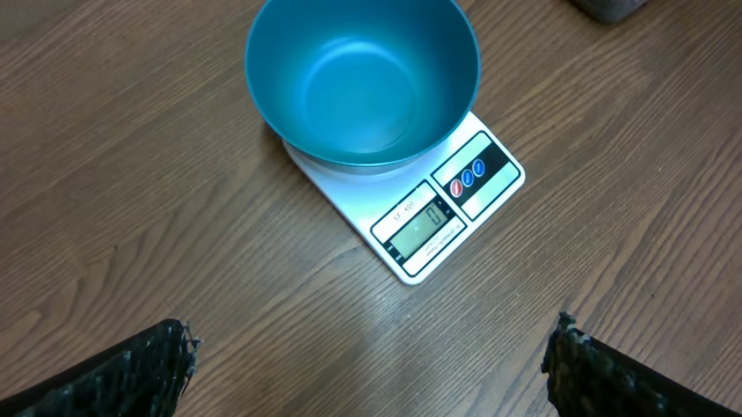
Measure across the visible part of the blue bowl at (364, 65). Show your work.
True size ≈ 16.1 cm
Edges: (248, 82), (478, 82)
Size in pixels = 478 − 248 = 230 px
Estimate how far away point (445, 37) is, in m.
0.297
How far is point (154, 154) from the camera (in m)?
0.347
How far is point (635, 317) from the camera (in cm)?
32.9
